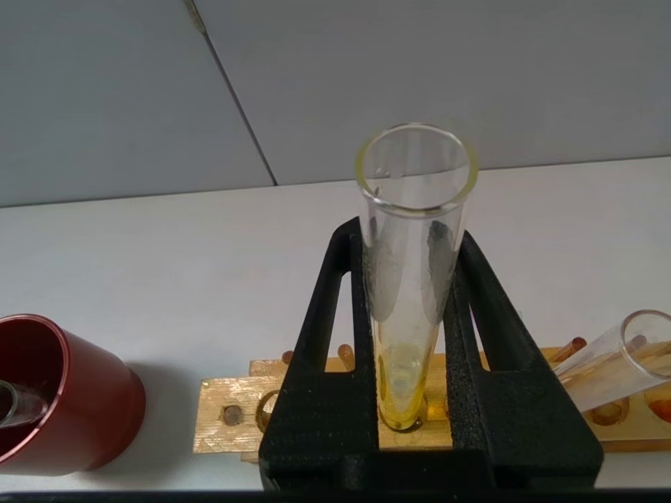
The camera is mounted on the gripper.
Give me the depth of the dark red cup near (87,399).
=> 25.5 cm
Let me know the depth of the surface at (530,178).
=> 36.1 cm
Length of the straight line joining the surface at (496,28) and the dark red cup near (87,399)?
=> 30.9 cm
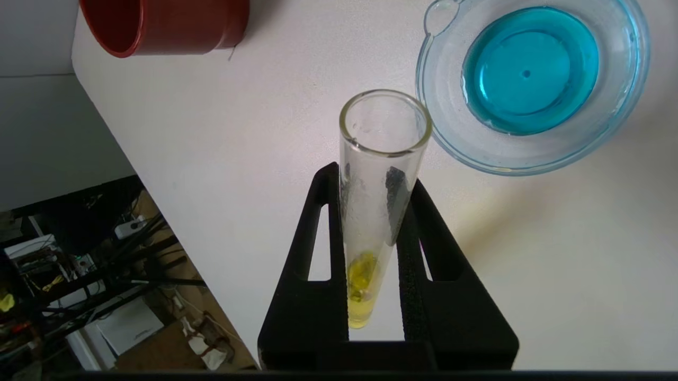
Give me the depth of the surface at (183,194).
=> 41.1 cm
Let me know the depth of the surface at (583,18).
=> 15.8 cm
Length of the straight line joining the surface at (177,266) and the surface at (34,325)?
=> 77.3 cm
